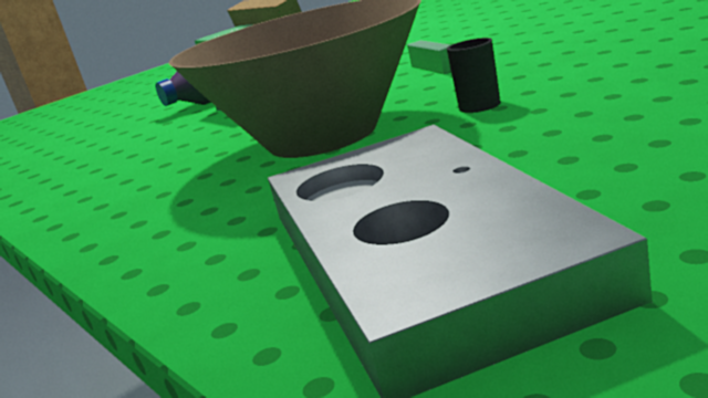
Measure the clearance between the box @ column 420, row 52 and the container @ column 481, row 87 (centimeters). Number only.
11.6
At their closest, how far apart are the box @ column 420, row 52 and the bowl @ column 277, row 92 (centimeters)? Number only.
9.3
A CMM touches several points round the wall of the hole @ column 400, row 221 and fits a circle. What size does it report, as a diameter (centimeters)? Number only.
4.8
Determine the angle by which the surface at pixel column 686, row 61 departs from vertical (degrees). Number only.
90
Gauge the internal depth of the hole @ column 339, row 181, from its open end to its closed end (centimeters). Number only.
1.1
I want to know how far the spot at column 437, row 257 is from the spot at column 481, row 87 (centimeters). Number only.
29.2
